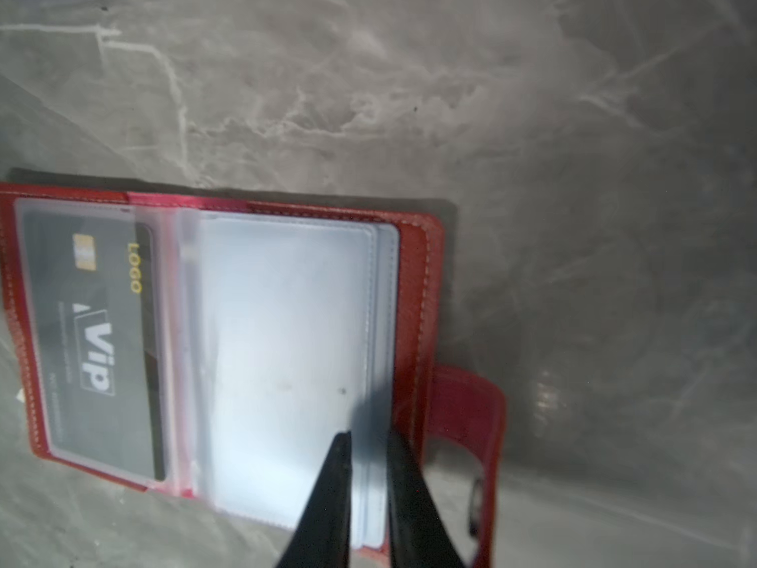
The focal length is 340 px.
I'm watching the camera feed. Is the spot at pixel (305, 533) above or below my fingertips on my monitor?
below

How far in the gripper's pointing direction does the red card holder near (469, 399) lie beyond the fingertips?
0.3 inches

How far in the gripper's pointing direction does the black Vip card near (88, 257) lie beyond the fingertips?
1.6 inches

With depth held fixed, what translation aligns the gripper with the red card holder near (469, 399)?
1.2 inches to the right and 0.4 inches up

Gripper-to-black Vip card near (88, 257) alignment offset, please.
3.6 inches to the left and 1.4 inches up

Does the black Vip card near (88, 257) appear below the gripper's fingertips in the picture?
no

